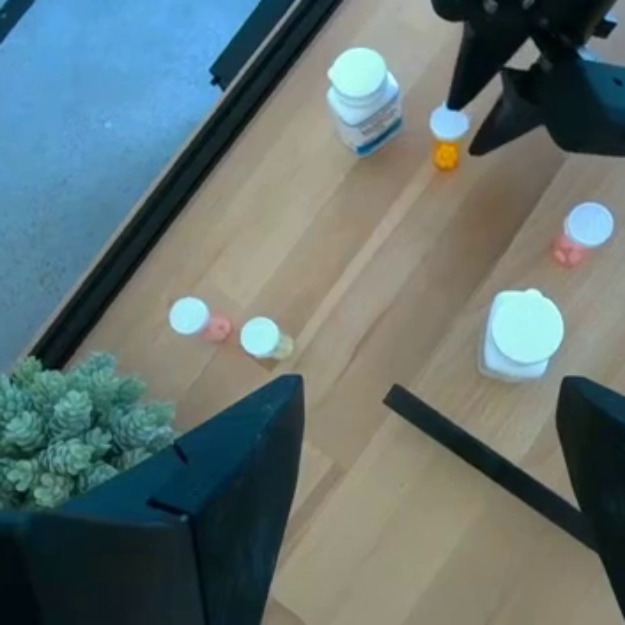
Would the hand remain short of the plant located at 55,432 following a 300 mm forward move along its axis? Nope
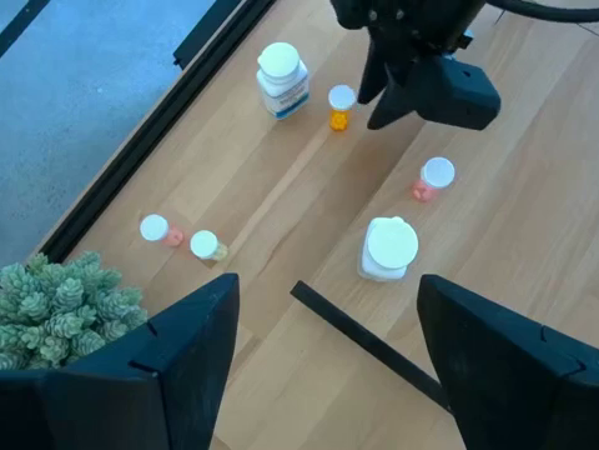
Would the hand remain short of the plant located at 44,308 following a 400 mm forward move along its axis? Nope
